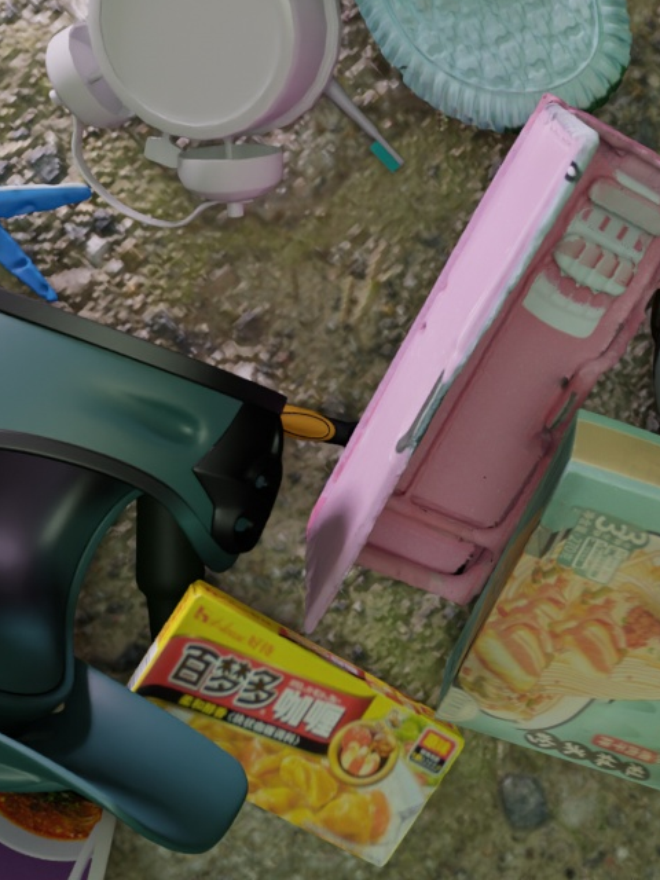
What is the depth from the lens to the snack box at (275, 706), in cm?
59.8
